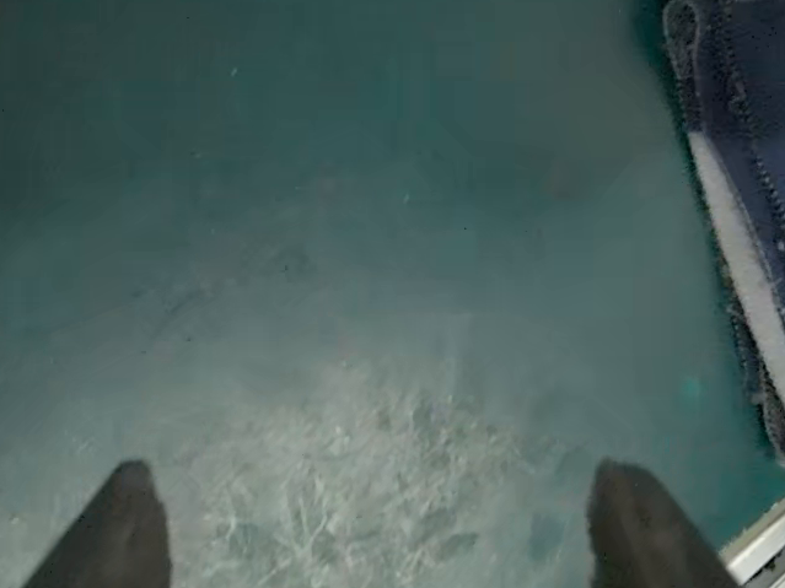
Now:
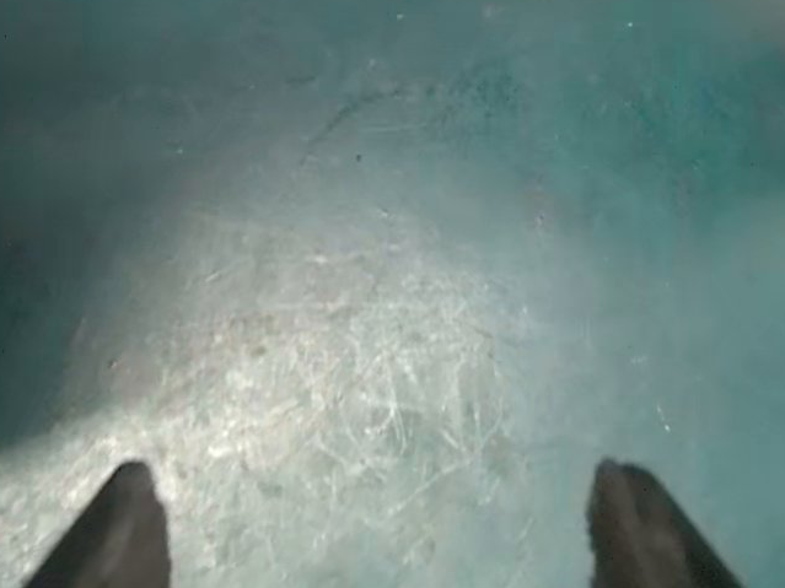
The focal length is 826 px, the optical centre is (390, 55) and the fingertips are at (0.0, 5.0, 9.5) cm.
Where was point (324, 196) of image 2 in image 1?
[164, 373]
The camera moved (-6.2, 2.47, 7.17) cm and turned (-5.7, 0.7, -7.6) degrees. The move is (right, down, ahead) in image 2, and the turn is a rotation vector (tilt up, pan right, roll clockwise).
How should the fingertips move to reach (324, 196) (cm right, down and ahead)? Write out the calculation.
Match in image 1: (164, 373)
Lens distortion: small
Corrected for the turn = (164, 373) rotated by (5.7, -0.7, 7.6) degrees = (127, 251)
Shift in x = 127 − 324 = -197 px
Pixels from centre = 127 − 390 = -263 px
Depth = (focal length × move right − pixels from centre × move ahead) / shift = (826 × (-6.2) − (-263) × 7.17) / (-197) = (-5121.2 − (-1885.71)) / (-197) = -3235.49 / (-197) = 16.4 cm
Right of the camera ≈ -1.3 cm
Down from the camera ≈ 2.6 cm
Offset = (right, down, depth) − fingertips = (-1.3, 2.6, 16.4) − (0.0, 5.0, 9.5) = (-1.3, -2.4, 6.9) cm
Would the fingertips close on that exact spot? no
